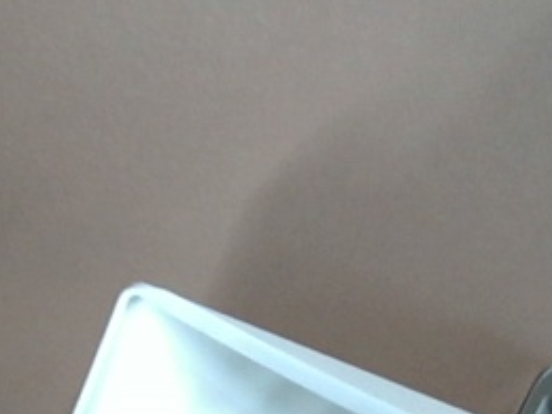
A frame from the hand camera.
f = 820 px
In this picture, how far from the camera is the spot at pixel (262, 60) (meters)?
0.294 m
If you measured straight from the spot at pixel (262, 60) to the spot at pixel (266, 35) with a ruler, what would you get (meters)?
0.009 m
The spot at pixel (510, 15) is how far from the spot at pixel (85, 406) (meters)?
0.203 m
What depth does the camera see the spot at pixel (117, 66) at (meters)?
0.289 m
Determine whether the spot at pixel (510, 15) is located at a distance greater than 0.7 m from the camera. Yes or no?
no
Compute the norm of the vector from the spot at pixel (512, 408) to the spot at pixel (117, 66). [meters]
0.192 m
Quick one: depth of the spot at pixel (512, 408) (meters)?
0.313 m
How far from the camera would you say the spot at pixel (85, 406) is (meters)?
0.280 m
